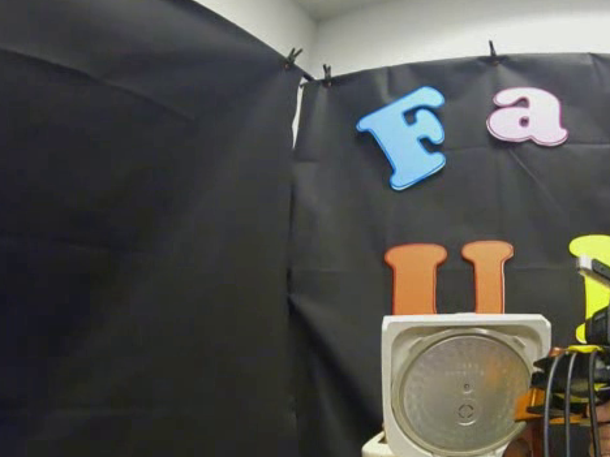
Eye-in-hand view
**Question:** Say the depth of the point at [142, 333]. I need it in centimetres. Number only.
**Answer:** 73.8

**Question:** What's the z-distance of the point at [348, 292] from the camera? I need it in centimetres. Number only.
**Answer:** 100.6

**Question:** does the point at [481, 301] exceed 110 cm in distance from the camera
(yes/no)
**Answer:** no

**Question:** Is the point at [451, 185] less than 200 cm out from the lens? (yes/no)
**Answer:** yes

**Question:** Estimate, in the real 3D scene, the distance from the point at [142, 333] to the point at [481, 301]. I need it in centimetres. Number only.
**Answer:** 73.5

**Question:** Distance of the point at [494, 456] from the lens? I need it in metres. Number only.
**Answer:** 0.449

